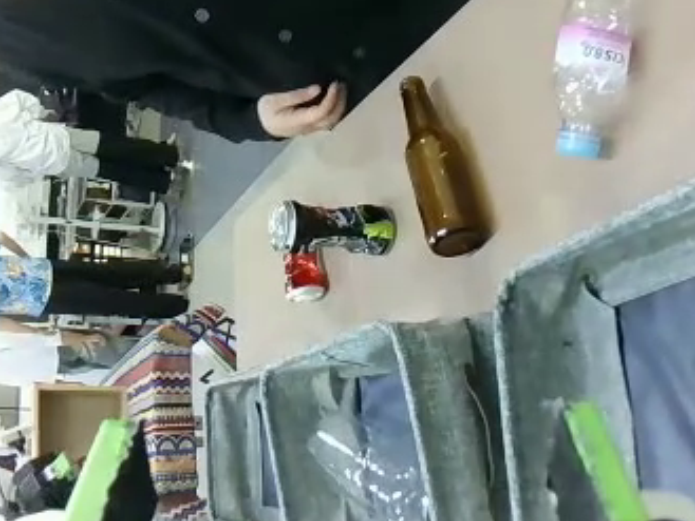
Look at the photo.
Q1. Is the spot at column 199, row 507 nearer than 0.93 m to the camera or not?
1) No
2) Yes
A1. 1

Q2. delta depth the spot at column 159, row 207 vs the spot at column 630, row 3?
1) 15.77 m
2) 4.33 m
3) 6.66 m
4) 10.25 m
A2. 2

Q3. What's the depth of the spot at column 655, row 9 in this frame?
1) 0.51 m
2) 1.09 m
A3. 1

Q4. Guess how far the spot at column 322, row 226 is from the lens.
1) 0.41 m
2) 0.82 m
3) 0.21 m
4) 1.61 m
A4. 2

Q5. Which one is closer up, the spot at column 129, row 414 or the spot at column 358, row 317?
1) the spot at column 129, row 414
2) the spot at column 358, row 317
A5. 2

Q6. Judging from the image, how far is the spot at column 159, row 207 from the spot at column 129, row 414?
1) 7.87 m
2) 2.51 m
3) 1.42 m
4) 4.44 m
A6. 2

